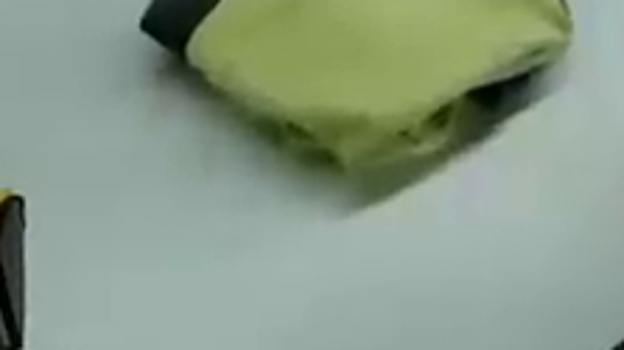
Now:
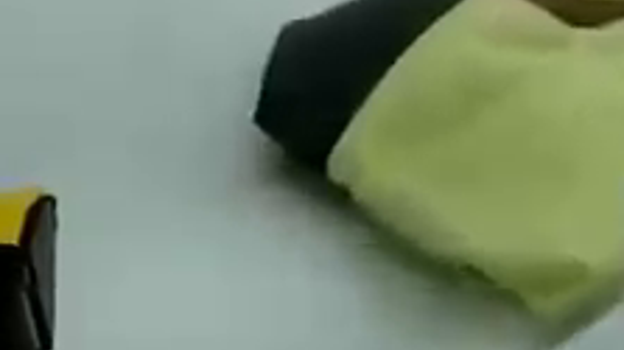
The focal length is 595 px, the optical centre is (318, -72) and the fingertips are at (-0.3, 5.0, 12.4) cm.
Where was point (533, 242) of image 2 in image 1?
[327, 100]
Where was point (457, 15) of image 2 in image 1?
out of view
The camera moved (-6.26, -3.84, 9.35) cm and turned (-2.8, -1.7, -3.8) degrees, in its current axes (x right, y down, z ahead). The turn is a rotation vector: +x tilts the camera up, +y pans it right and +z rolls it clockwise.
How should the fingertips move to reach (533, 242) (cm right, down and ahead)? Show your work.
In image 1: (327, 100)
Lens distortion: too large to triangulate
Depth by eye ≈ 16.5 cm
Right of the camera ≈ 7.0 cm
Down from the camera ≈ 10.2 cm
Offset = (right, down, depth) - fingertips = (7.0, 10.2, 16.5) - (-0.3, 5.0, 12.4) = (7.3, 5.2, 4.1) cm
Would closing now pinch that exact spot? no
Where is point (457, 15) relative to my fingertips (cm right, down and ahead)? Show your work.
In image 1: out of view, so can't triangulate
Depth by eye ≈ 24.0 cm
Right of the camera = (x - centre x) · depth / focal length = (457 - 318) · 24.0 / 595 = 5.6 cm
Down from the camera = (y - centre y) · depth / focal length = (15 - (-72)) · 24.0 / 595 = 3.5 cm
Offset = (right, down, depth) - fingertips = (5.6, 3.5, 24.0) - (-0.3, 5.0, 12.4) = (5.9, -1.5, 11.6) cm
Would closing now pinch that exact spot? no
